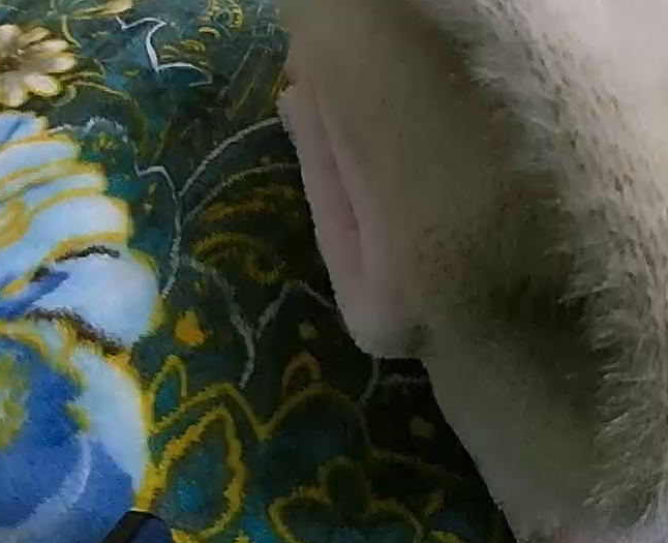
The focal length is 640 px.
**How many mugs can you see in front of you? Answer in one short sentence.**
There are no mugs in view.

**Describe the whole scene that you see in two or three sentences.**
A pale, fuzzy fabric item lies on a dark teal cloth decorated with a floral pattern. The pattern has yellow outlines, thin pale curving lines and large blue and white shapes on the left. A small dark object pokes in at the bottom edge, towards the left.

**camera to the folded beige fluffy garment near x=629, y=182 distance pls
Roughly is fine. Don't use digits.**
seven centimetres

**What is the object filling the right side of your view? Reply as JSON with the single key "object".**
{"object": "pale fluffy fabric item"}

